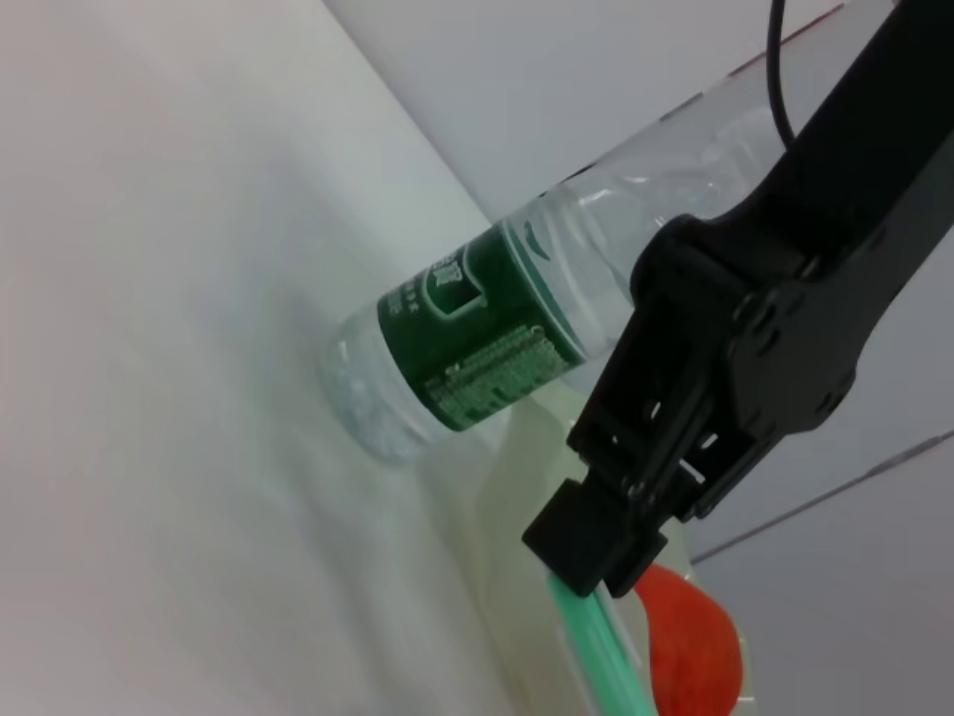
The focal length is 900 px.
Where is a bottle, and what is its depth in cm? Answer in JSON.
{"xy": [528, 302], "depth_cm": 29.6}
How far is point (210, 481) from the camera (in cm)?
22.7
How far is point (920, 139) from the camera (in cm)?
17.2
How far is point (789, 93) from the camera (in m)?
0.780
